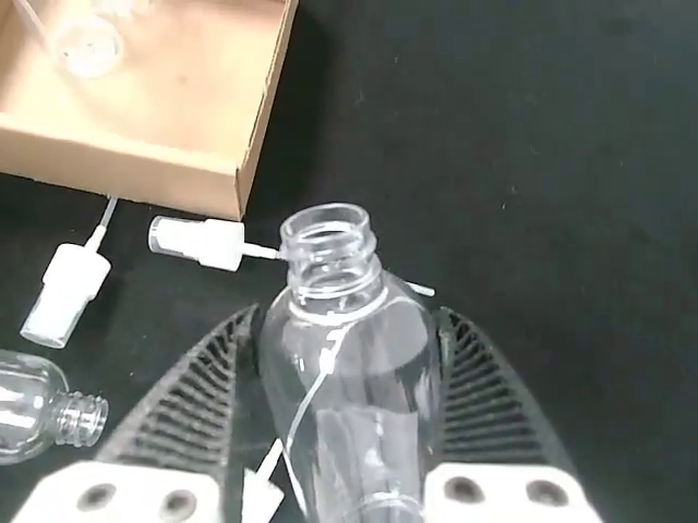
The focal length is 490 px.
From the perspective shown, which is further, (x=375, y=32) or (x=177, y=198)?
(x=375, y=32)

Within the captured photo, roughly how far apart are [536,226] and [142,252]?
0.21 metres

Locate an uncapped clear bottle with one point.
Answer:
(333, 327)

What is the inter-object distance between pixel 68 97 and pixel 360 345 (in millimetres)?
246

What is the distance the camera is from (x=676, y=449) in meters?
0.25

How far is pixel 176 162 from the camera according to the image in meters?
0.20

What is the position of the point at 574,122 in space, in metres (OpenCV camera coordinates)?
(0.143, -0.082, 0.307)

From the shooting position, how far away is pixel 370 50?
305 millimetres

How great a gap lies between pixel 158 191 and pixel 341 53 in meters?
0.14

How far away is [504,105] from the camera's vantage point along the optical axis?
0.30 meters

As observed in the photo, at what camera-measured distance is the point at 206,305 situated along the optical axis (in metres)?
0.24

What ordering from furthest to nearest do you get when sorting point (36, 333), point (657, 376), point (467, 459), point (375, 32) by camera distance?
point (375, 32)
point (657, 376)
point (36, 333)
point (467, 459)

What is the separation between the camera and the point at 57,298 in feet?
0.71

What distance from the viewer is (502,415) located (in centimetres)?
9.1

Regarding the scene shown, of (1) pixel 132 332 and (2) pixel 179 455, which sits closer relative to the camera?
(2) pixel 179 455

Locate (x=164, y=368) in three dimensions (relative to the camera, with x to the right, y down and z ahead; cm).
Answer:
(-8.3, 5.2, 22.9)

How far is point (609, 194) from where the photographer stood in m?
0.29

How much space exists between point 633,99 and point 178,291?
0.30 m
